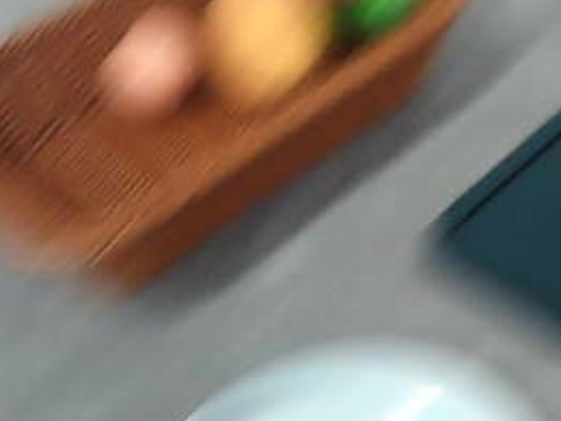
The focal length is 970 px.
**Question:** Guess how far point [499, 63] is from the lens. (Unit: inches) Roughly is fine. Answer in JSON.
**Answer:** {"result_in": 25}

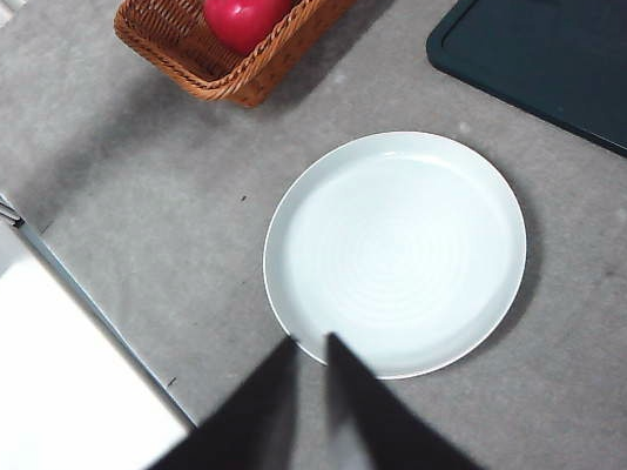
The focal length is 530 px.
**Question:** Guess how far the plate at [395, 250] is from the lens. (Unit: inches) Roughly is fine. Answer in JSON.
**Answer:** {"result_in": 15}

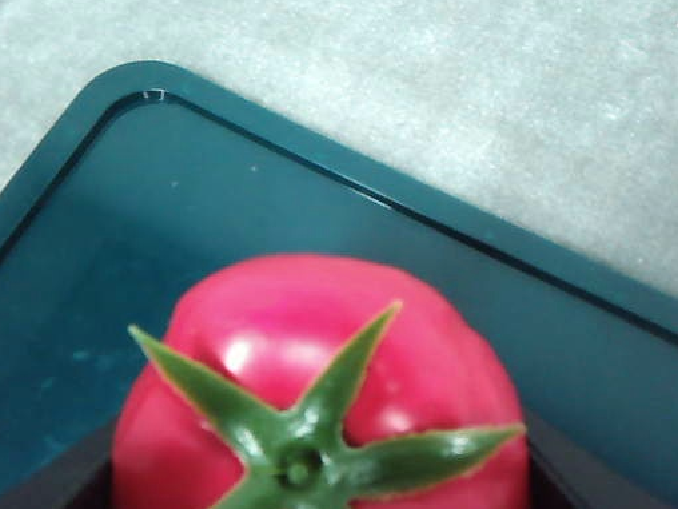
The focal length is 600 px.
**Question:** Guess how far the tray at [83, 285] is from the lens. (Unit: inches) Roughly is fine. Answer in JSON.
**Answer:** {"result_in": 7}

